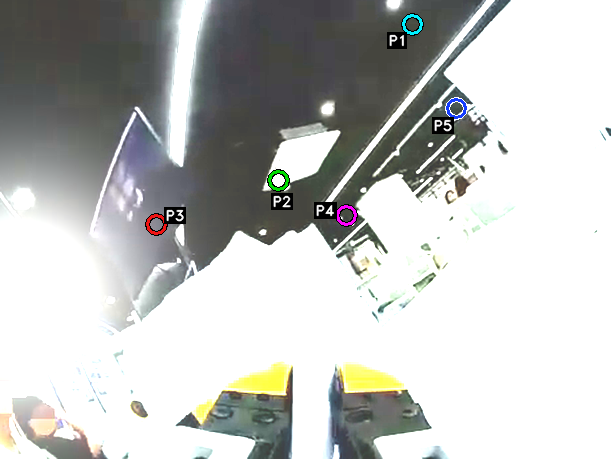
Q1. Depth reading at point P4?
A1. 5.61 meters.

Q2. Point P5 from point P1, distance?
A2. 2.52 meters.

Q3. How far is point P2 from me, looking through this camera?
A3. 3.74 meters.

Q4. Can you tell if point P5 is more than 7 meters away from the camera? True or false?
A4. False.

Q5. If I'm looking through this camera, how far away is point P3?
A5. 0.73 meters.

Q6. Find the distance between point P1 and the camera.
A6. 2.63 meters.

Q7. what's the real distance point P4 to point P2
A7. 2.25 meters.

